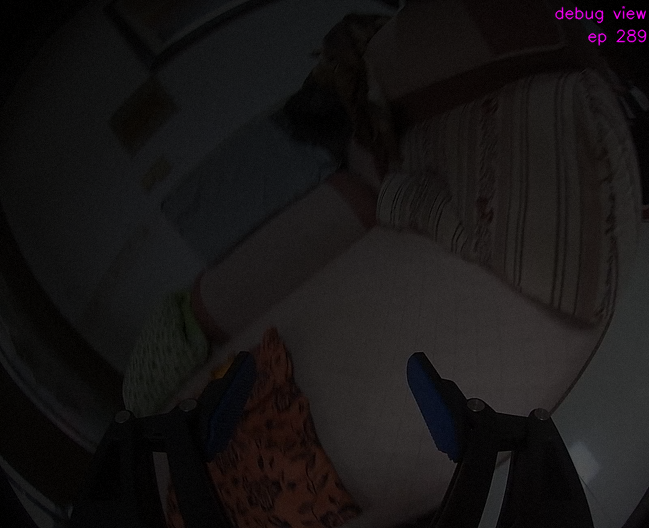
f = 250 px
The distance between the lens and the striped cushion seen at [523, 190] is 283 mm.
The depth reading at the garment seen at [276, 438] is 374 mm.
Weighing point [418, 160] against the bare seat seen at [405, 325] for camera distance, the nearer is the bare seat seen at [405, 325].
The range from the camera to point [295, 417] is 396 mm.
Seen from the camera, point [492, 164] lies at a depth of 334 mm.
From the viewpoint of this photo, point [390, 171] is 742 mm away.
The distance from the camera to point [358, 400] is 385 mm.
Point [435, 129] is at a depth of 472 mm.
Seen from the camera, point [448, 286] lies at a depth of 455 mm.
